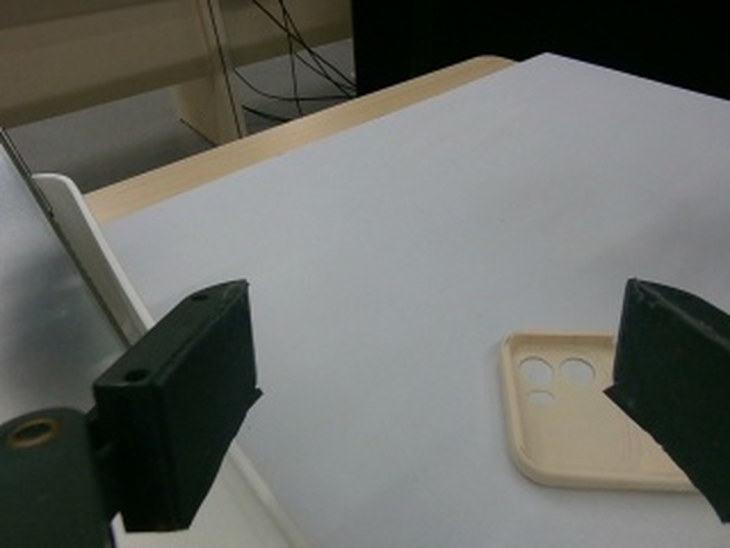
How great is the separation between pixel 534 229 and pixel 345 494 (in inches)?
8.82

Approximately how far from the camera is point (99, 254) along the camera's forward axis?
0.224 m

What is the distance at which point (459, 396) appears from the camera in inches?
9.62

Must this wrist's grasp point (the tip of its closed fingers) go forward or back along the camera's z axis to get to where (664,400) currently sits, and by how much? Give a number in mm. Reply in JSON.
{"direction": "back", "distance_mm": 30}

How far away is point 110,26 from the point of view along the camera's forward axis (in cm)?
141.6

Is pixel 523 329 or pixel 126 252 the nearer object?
pixel 523 329

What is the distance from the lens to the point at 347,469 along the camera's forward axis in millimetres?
219

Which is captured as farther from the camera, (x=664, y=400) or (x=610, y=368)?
(x=610, y=368)

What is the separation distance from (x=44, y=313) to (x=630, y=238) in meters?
0.347

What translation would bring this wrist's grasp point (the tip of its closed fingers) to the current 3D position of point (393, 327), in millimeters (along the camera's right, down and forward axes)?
(0, 23, 169)

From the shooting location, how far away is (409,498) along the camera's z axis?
0.207 metres

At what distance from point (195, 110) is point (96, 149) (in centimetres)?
43.2

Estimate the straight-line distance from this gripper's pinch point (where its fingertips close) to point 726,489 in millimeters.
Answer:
62

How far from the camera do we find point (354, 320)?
0.946ft

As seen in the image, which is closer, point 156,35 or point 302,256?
point 302,256

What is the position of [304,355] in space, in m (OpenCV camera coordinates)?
(-0.032, 0.044, 0.271)

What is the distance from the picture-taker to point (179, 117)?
7.195 feet

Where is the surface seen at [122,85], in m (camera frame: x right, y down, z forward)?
(-0.722, -0.562, 1.517)

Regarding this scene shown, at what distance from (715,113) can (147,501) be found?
58.0 cm

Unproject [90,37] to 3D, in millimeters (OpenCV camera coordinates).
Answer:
(-754, -651, 1404)

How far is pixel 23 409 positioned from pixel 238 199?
21.1cm

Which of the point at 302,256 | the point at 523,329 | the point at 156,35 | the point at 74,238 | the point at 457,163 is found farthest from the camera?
the point at 156,35

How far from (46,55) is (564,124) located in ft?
4.746

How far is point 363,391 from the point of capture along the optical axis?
250 mm

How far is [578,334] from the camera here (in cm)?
25.8

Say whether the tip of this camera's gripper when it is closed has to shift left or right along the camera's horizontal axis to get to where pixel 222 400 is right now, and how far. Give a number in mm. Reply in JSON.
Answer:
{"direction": "left", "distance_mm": 41}

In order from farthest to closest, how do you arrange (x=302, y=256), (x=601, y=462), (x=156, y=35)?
(x=156, y=35)
(x=302, y=256)
(x=601, y=462)
